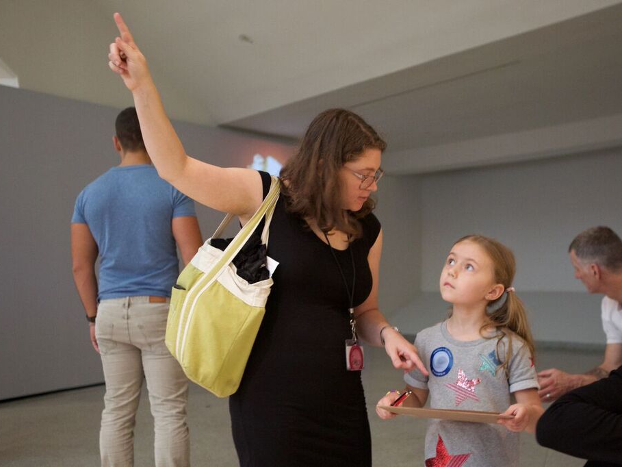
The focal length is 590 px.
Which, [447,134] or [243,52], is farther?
[447,134]

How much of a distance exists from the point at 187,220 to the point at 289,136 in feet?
18.6

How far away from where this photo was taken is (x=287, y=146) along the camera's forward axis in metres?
7.60

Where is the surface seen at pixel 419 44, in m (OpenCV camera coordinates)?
(0.89, -1.55, 4.84)

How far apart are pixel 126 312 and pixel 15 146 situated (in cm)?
354

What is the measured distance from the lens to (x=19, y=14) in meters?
5.06

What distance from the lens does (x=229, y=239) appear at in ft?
4.51

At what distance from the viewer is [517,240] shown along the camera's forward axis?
9.10m

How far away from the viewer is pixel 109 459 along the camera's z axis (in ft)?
6.65

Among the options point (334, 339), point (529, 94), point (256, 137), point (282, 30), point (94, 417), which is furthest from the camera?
point (256, 137)

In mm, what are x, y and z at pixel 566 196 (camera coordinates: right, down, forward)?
(3733, -544, 8579)

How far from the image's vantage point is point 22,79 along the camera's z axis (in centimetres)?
506

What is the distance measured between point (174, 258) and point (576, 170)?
7.69m

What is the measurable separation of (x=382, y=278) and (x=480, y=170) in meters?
2.36

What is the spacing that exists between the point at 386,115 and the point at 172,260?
16.8 feet

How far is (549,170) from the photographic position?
8.75 metres

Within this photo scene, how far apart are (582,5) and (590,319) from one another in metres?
5.07

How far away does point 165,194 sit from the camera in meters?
2.14

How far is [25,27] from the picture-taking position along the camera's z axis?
509 cm

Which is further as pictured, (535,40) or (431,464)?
(535,40)

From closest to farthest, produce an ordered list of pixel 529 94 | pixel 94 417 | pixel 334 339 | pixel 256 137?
pixel 334 339 → pixel 94 417 → pixel 529 94 → pixel 256 137

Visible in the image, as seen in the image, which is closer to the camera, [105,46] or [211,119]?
[105,46]

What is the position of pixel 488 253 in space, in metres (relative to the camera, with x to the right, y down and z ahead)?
(0.48, 0.05, 1.60)
